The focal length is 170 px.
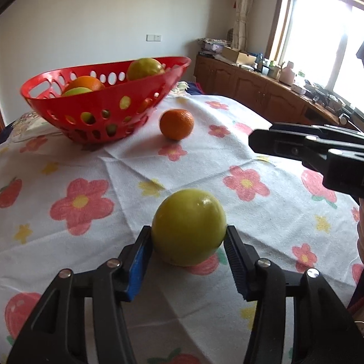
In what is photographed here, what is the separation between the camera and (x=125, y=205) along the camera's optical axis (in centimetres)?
14.9

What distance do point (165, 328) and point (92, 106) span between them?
0.185 meters

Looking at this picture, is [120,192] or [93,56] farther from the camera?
[93,56]

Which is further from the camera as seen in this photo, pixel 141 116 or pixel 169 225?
pixel 141 116

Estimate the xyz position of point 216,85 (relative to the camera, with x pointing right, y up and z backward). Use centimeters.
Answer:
(36.4, 107.5, -166.8)

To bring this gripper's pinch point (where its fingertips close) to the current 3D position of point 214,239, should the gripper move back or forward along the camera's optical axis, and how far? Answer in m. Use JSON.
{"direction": "back", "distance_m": 0.033}

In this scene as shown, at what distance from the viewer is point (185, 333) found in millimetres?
81

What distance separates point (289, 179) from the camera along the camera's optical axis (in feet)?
0.668

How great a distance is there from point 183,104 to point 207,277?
311 millimetres

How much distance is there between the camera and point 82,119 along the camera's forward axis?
145 millimetres

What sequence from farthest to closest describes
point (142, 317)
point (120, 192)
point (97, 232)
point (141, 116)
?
point (141, 116), point (120, 192), point (97, 232), point (142, 317)

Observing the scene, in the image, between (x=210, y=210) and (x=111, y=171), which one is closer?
(x=210, y=210)

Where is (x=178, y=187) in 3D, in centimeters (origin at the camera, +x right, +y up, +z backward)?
(-0.4, -0.5, -17.1)

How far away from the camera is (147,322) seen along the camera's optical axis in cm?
8.4

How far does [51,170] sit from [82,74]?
0.208 meters

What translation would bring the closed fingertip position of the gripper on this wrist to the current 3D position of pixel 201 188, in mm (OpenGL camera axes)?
(14, 31, -44)

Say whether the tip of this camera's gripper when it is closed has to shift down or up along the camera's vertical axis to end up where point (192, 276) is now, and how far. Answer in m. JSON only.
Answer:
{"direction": "down", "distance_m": 0.031}

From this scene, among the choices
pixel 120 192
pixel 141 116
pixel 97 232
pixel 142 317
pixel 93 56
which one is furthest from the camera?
pixel 93 56

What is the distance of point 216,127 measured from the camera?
10.37 inches

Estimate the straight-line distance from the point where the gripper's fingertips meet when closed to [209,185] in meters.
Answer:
0.064

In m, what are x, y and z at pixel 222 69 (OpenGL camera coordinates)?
(0.404, 1.186, -1.490)

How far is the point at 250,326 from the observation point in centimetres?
8.5

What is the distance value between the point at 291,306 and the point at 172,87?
26.3 cm

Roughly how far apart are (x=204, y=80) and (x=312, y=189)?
202.6cm

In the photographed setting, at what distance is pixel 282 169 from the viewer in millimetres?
216

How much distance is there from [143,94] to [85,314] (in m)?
0.194

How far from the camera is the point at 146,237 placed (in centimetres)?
10.1
